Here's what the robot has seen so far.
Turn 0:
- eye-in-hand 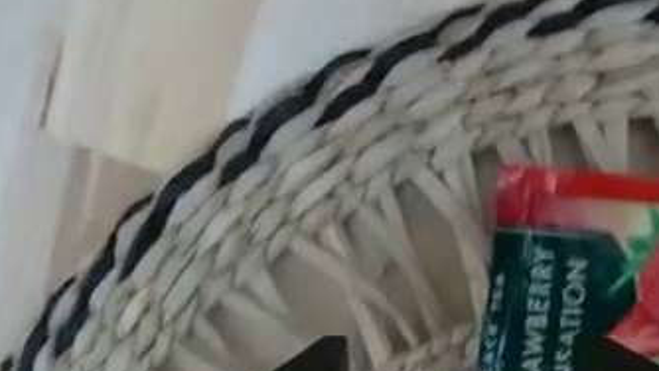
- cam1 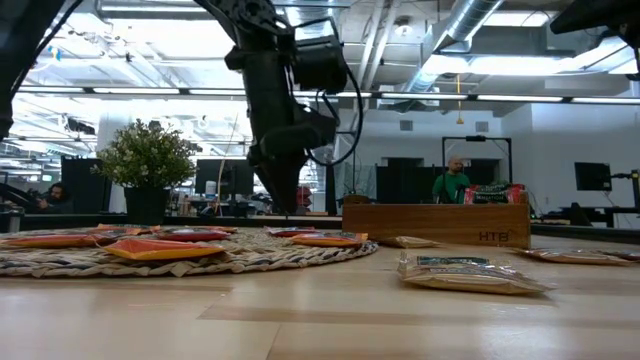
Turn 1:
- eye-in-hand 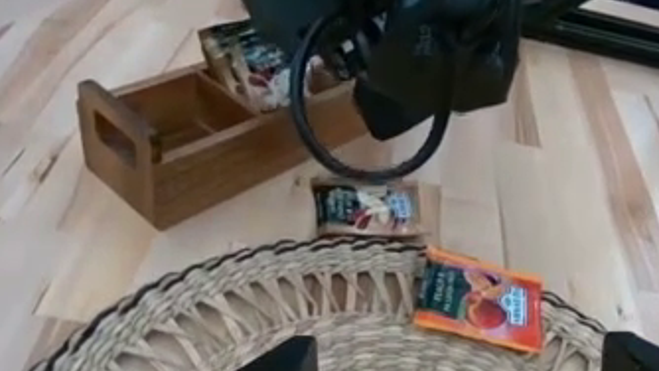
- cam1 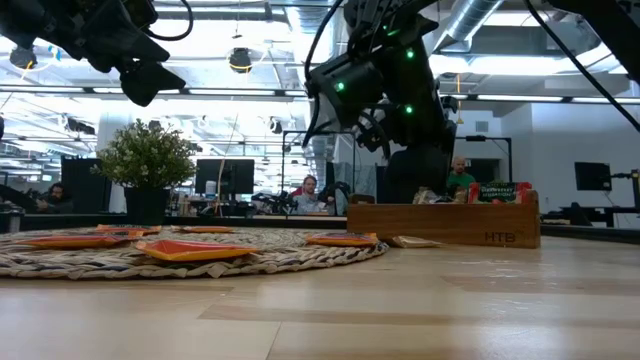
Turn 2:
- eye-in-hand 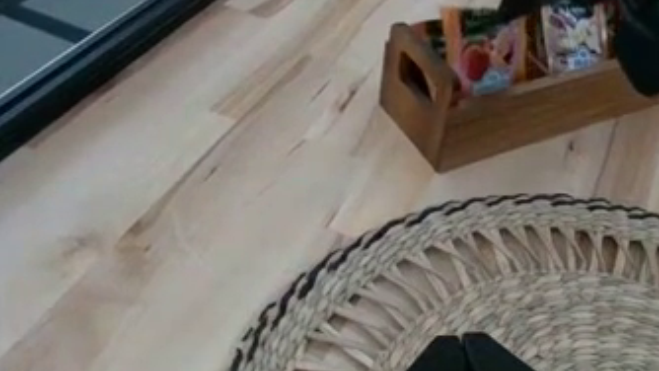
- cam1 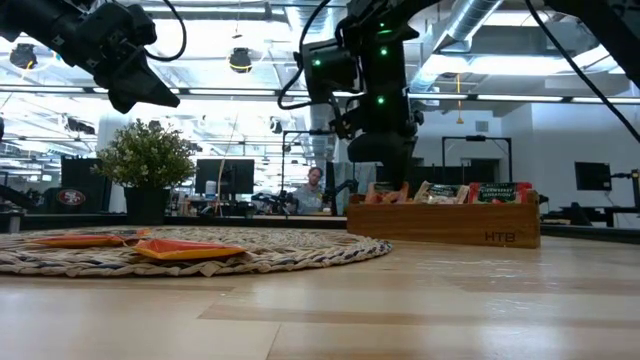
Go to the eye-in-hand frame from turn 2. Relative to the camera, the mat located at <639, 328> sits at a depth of 310 mm.
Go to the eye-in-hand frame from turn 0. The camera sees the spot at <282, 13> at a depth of 141 mm.
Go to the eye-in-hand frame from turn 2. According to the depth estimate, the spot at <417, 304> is 321 mm from the camera.
